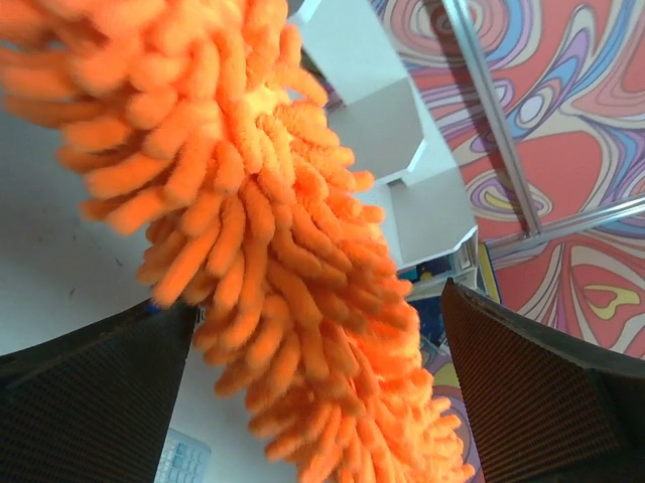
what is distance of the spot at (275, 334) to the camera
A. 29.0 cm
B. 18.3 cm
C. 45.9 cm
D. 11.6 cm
D. 11.6 cm
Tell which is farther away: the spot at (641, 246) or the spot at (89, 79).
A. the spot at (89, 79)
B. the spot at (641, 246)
B. the spot at (641, 246)
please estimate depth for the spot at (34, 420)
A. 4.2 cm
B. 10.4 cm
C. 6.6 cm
C. 6.6 cm
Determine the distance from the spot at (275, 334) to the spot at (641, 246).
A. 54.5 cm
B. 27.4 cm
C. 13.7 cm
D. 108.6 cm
D. 108.6 cm
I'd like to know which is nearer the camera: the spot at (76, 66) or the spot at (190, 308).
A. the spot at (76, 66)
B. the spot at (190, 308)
A. the spot at (76, 66)
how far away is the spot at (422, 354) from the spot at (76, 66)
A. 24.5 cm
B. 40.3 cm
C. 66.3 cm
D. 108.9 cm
D. 108.9 cm
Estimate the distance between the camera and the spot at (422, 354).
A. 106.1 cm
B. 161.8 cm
A. 106.1 cm
